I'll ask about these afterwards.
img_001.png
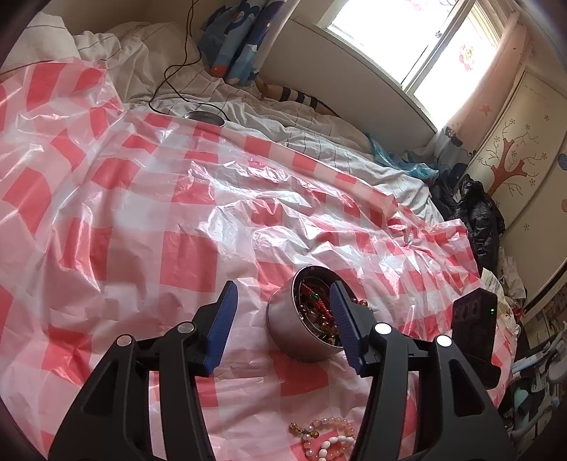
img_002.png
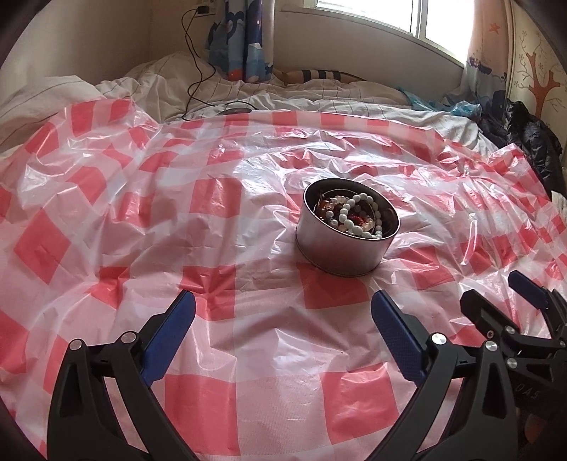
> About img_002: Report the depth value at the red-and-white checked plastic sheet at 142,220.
0.217 metres
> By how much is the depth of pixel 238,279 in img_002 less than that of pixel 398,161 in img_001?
0.948 metres
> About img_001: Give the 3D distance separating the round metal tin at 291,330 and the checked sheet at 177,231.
0.143 metres
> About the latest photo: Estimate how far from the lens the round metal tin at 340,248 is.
0.174 metres
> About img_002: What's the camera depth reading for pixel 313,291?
0.172 metres
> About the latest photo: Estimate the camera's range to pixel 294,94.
0.669 metres
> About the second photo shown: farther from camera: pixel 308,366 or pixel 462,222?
pixel 462,222
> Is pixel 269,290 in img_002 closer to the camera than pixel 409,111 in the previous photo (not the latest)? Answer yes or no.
yes
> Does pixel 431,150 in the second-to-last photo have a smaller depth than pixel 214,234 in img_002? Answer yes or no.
no
